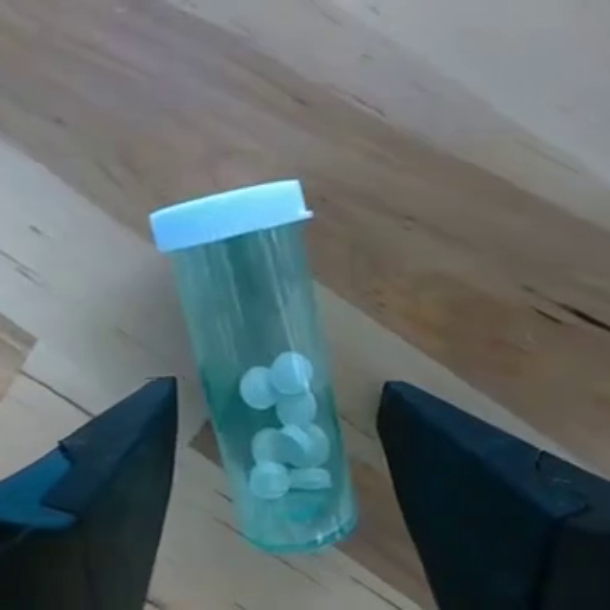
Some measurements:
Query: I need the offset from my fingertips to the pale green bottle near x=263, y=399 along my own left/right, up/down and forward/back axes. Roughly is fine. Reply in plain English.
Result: The gripper-frame move from the fingertips to the pale green bottle near x=263, y=399 is 1 centimeter to the left, 1 centimeter up and 1 centimeter back.
